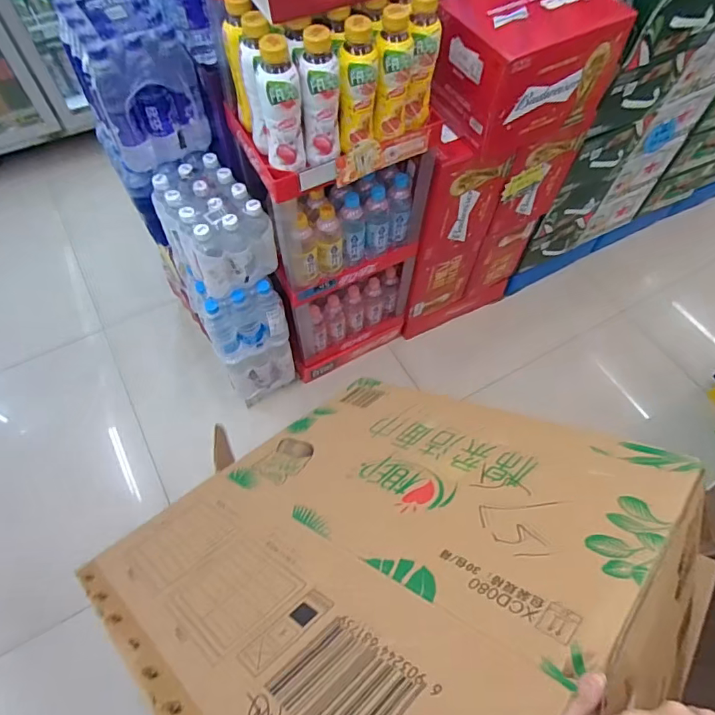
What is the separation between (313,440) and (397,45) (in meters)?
0.63

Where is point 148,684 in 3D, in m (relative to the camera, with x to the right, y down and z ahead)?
(-0.180, 0.281, 0.410)

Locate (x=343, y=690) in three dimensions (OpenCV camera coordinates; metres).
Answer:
(-0.011, 0.252, 0.362)

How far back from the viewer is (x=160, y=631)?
1.514ft

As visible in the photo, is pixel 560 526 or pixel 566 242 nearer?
pixel 560 526

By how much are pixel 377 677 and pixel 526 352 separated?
1.47m

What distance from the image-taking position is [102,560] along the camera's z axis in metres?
0.60

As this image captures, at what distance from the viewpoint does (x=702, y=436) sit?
1.48 metres

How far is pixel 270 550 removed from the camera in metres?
0.53

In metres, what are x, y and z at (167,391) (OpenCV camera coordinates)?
(-0.602, 0.107, 1.512)

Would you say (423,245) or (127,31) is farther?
(423,245)

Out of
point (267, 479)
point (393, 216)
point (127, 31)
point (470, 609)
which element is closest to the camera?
point (470, 609)

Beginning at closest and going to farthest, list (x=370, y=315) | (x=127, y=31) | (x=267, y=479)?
(x=267, y=479), (x=127, y=31), (x=370, y=315)

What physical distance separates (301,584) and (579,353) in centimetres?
150.3

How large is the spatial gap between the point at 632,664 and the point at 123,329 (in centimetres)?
143.0

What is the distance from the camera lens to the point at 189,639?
44.6 cm

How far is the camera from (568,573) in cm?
42.0

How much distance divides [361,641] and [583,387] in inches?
60.19

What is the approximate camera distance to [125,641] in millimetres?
463

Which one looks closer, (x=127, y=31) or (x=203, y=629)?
(x=203, y=629)

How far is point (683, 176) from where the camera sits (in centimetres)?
160.9

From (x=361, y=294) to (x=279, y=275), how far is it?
27.5cm

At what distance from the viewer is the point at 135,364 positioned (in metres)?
1.44
